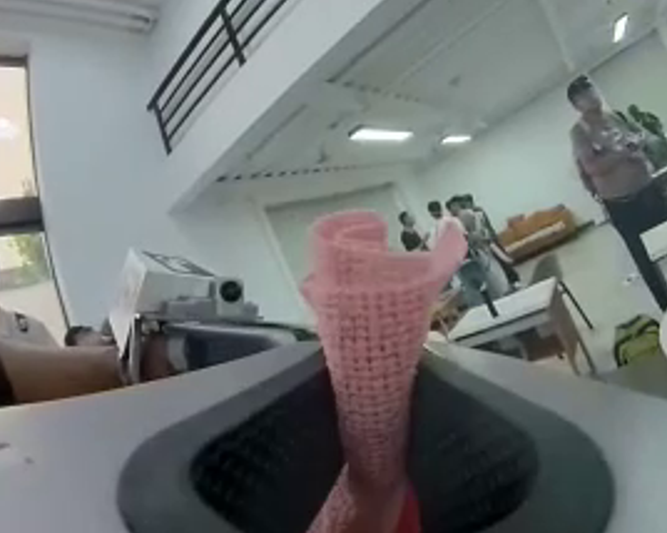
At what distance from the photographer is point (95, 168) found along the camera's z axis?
10.691ft

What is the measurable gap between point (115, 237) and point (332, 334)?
3743 mm

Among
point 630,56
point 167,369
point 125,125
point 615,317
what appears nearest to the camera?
point 167,369

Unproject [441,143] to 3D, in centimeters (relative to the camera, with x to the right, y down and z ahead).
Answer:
(194.2, -214.1, 629.5)

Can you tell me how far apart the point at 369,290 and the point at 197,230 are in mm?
4072

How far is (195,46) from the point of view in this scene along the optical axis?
315.4 centimetres

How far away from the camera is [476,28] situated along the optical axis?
2920 mm

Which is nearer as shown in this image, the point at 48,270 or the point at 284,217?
the point at 48,270

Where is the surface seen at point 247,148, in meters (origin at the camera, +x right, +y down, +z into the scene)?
(-0.758, -0.990, 3.120)

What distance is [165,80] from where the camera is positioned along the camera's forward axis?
350.6 centimetres

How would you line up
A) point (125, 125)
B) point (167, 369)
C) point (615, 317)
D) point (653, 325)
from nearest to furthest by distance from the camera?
point (167, 369) < point (653, 325) < point (615, 317) < point (125, 125)

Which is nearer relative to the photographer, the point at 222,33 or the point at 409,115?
the point at 222,33

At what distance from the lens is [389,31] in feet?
8.37

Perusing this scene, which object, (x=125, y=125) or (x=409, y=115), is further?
(x=409, y=115)

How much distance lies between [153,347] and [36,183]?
151.67 inches

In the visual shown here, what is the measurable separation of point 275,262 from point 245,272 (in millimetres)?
439

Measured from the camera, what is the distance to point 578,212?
5672 mm

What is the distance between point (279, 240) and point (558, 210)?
4.68 meters

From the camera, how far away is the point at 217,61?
3.06m

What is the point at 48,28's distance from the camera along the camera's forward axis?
3.06 m

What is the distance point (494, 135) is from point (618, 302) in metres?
4.01

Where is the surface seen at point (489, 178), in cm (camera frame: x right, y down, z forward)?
(278.6, -148.4, 627.2)

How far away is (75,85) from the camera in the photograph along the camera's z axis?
10.575 ft
